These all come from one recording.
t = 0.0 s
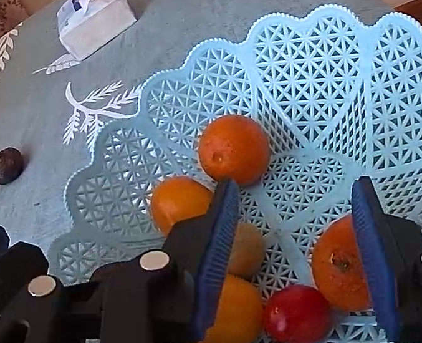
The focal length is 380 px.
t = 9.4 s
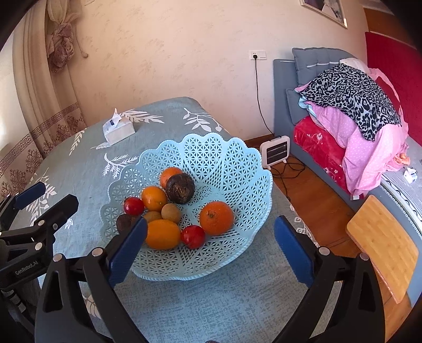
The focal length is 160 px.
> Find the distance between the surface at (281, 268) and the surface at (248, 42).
1.509 meters
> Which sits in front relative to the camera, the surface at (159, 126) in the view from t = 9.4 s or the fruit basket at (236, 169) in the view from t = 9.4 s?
the fruit basket at (236, 169) in the view from t = 9.4 s
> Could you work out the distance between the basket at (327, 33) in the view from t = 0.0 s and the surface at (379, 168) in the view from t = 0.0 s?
0.077 meters
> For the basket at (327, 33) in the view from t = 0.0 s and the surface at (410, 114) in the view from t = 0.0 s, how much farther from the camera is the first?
0.029 meters
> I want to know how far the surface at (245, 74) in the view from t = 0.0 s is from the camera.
0.223 meters
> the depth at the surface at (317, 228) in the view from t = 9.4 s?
0.838 meters
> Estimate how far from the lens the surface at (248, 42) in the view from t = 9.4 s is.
1.008 meters
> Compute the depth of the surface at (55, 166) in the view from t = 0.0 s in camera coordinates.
0.330 meters
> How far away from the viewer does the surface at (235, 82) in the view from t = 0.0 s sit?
0.226 meters
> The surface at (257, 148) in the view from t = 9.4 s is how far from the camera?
1.575 meters
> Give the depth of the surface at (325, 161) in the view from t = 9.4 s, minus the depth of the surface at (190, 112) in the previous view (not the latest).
0.745 meters
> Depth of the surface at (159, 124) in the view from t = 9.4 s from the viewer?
0.467 meters
